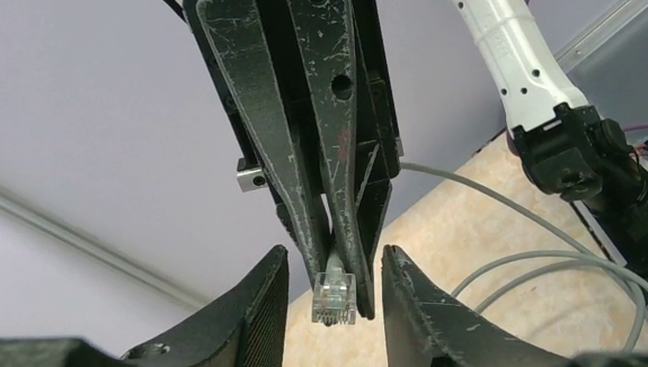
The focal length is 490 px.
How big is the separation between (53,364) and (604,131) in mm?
492

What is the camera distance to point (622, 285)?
46.8 cm

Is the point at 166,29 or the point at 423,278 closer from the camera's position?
the point at 423,278

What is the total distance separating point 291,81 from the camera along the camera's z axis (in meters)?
0.177

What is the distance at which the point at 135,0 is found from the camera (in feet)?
2.332

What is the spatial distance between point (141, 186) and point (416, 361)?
88.4 centimetres

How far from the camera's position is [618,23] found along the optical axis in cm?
69.0

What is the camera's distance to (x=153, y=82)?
0.781 m

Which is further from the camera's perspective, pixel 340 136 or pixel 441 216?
pixel 441 216

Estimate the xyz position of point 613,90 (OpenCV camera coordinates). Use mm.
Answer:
(382, -123, 631)

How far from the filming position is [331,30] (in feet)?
0.543

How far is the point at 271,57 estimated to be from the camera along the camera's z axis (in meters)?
0.172

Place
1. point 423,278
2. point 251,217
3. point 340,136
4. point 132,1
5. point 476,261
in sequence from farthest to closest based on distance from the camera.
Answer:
point 251,217 > point 132,1 > point 476,261 > point 340,136 > point 423,278

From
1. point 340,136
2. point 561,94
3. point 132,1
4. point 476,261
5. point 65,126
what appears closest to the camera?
point 340,136

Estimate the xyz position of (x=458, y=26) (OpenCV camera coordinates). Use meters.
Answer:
(0.202, -0.236, 0.731)

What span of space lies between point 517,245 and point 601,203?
0.141 metres

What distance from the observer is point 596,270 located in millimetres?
506

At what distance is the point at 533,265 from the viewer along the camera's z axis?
572mm

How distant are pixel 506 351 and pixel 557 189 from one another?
1.473 feet

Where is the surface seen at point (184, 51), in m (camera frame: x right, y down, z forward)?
(-0.213, -0.202, 0.751)

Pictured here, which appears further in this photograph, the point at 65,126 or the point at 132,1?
the point at 65,126

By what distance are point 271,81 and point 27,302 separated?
2.783ft

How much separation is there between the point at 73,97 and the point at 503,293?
0.710 meters
